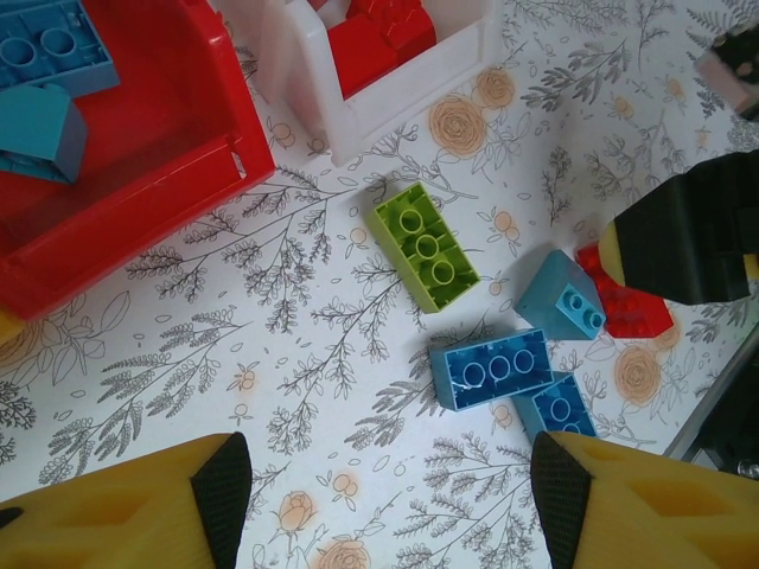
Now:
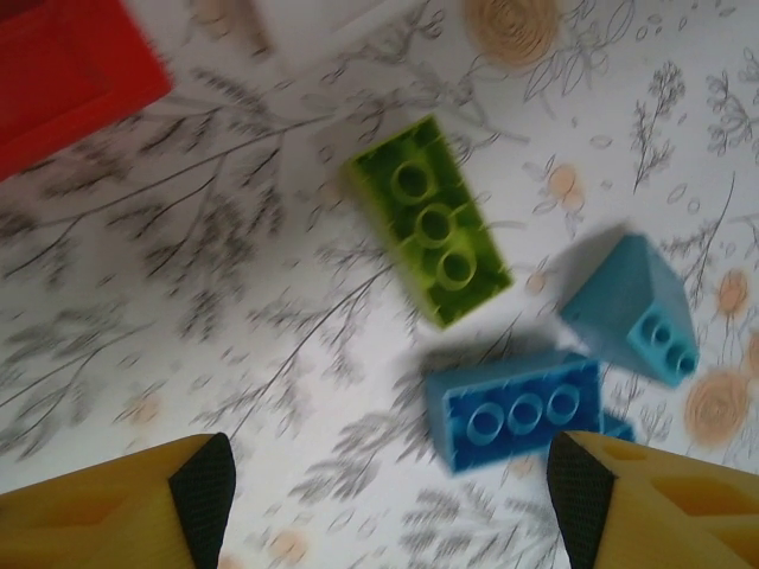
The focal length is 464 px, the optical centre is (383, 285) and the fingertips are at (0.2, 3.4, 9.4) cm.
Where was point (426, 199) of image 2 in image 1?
[419, 232]
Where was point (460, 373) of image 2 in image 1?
[453, 346]
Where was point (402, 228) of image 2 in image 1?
[406, 250]
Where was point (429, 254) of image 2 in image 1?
[424, 267]
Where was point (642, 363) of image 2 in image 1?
[571, 326]
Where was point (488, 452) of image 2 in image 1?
[477, 396]
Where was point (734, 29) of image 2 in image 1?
[595, 125]
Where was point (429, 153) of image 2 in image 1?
[419, 205]
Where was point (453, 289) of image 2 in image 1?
[442, 288]
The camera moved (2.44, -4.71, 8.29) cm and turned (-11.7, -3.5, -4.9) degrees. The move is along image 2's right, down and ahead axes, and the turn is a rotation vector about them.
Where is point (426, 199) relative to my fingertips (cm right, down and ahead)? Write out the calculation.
Match in image 1: (419, 232)
Lens distortion: small
With the camera's turn undone = (419, 232) rotated by (11.7, 3.5, 4.9) degrees = (459, 136)
Disparity in y = 136 - 199 = -63 px
Pixels from centre = 136 - 285 = -149 px
Depth = (focal length * move down - pixels from centre * move ahead) / disparity = (464 * (-4.71) - (-149) * 8.29) / (-63) = (-2185.44 - (-1235.21)) / (-63) = -950.23 / (-63) = 15.1 cm
Right of the camera = (x - centre x) * depth / focal length = (426 - 383) * 15.1 / 464 = 1.4 cm
Down from the camera = (y - centre y) * depth / focal length = (199 - 285) * 15.1 / 464 = -2.8 cm
Offset = (right, down, depth) - fingertips = (1.4, -2.8, 15.1) - (0.2, 3.4, 9.4) = (1.2, -6.2, 5.7) cm
If I closed now, would that point be between the fingertips? no
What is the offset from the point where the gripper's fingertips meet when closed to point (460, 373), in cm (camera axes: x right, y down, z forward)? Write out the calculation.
Match in image 1: (453, 346)
Lens distortion: small
With the camera's turn undone = (453, 346) rotated by (11.7, 3.5, 4.9) degrees = (480, 258)
Disparity in y = 258 - 373 = -115 px
Pixels from centre = 258 - 285 = -27 px
Depth = (focal length * move down - pixels from centre * move ahead) / disparity = (464 * (-4.71) - (-27) * 8.29) / (-115) = (-2185.44 - (-223.83)) / (-115) = -1961.61 / (-115) = 17.1 cm
Right of the camera = (x - centre x) * depth / focal length = (460 - 383) * 17.1 / 464 = 2.8 cm
Down from the camera = (y - centre y) * depth / focal length = (373 - 285) * 17.1 / 464 = 3.2 cm
Offset = (right, down, depth) - fingertips = (2.8, 3.2, 17.1) - (0.2, 3.4, 9.4) = (2.6, -0.2, 7.7) cm
If I closed now, would that point be between the fingertips? no
